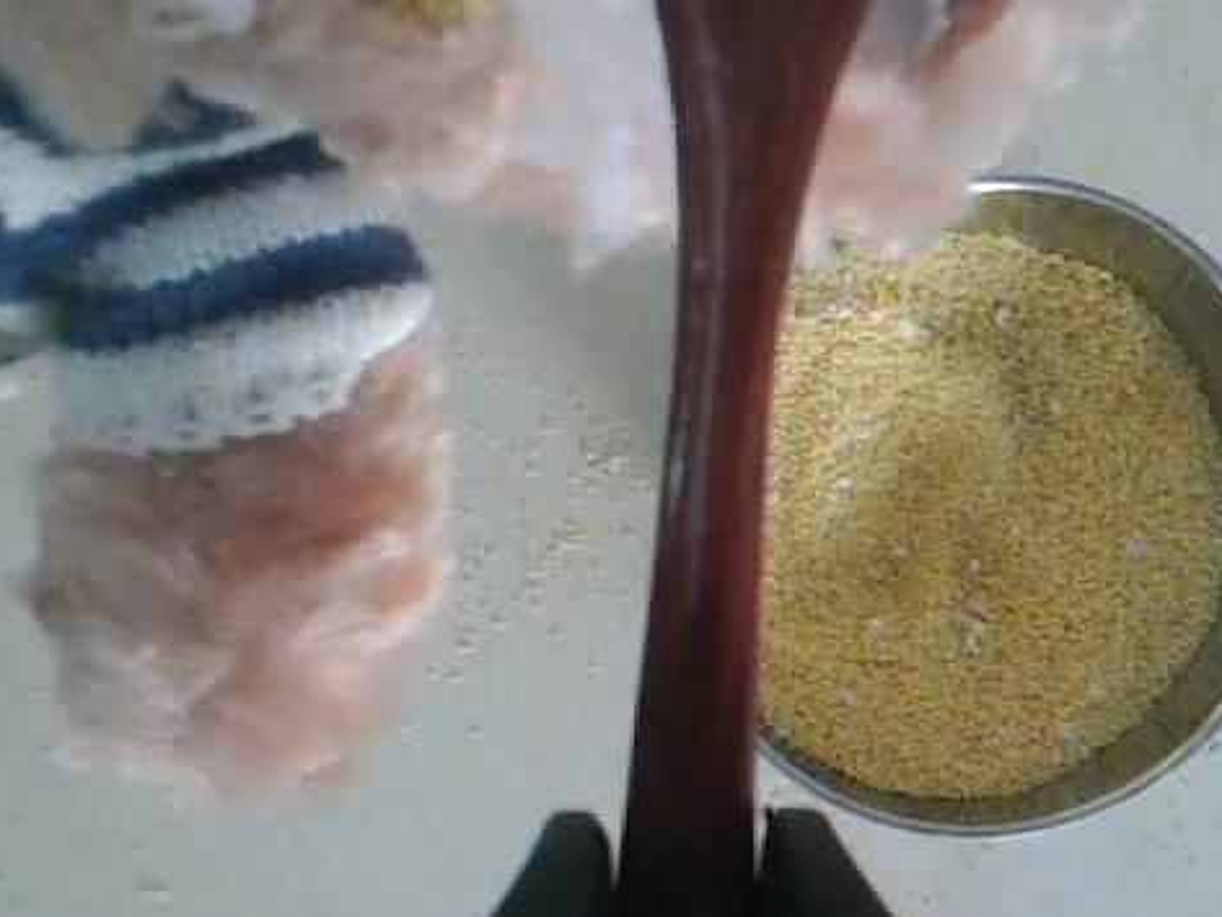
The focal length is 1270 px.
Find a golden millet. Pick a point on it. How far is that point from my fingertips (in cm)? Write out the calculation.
Where the fingertips would meet: pixel (679, 907), depth ≈ 12.0 cm
Golden millet: pixel (998, 516), depth ≈ 29.8 cm
Ahead = object depth − fingertip depth = 29.8 − 12.0 = 17.8 cm
Right of the fingertips ≈ 7.4 cm
Down from the fingertips ≈ -4.4 cm
Distance = √(ahead² + right² + down²) = √(17.8² + 7.4² + (-4.4)²) = 19.8 cm
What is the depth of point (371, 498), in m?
0.15
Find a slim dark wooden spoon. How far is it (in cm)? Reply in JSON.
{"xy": [757, 66], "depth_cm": 10.6}
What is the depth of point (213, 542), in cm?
14.1
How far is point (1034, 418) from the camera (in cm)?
29.8
